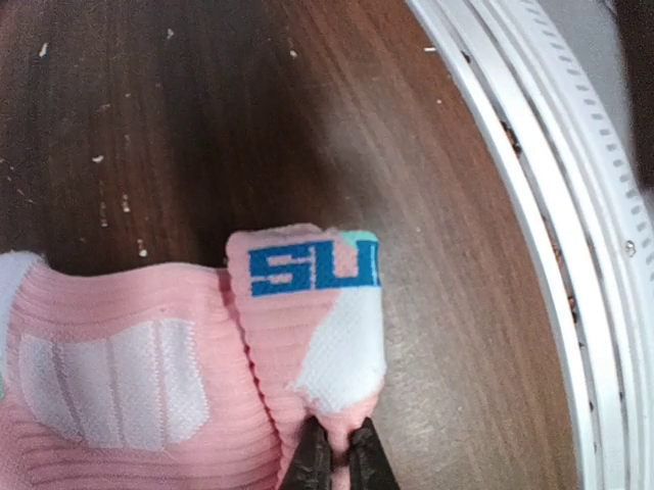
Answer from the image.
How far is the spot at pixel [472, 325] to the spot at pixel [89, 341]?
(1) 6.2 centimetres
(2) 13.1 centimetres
2
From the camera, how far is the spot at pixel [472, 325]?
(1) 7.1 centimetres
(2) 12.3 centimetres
2
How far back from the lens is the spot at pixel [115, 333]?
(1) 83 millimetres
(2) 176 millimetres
1
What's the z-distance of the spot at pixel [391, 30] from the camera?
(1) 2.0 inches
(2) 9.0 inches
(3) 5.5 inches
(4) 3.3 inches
3
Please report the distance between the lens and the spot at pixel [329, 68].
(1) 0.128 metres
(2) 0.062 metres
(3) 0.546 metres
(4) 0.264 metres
1
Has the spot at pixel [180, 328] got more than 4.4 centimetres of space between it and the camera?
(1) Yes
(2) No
1
